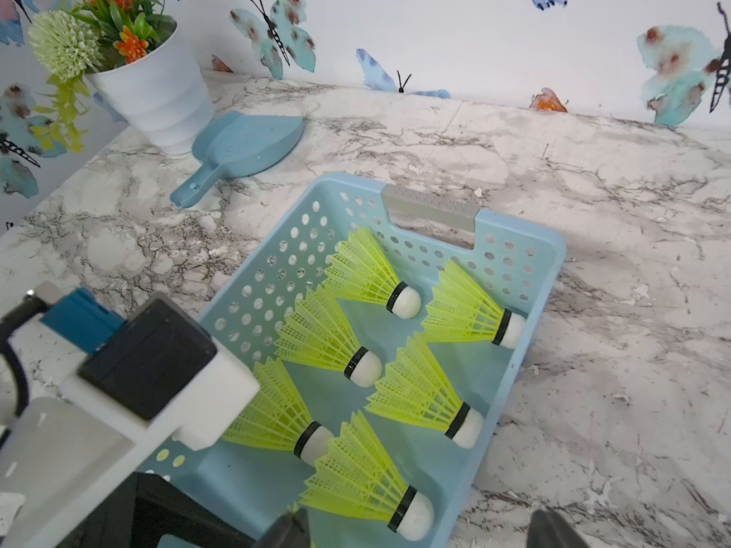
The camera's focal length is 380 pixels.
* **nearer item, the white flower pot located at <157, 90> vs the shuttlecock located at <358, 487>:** shuttlecock
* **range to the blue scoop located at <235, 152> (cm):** 50.2
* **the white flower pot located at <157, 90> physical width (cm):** 10.6
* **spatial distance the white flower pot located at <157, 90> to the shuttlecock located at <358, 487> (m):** 0.498
